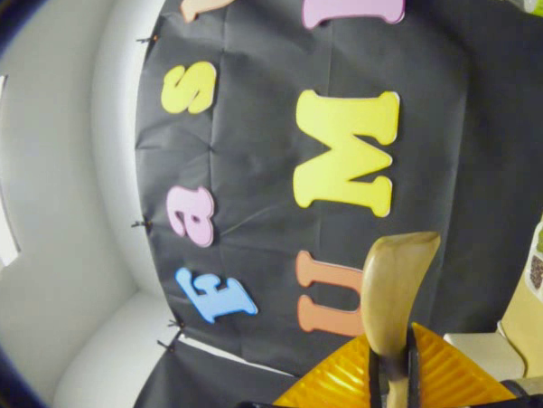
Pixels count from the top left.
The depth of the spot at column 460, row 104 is 0.543 m.
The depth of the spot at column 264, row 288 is 0.907 m.
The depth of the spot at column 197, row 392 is 1.020 m.
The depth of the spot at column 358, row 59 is 0.647 m.
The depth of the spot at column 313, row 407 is 0.067 m.
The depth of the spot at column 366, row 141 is 0.716 m.
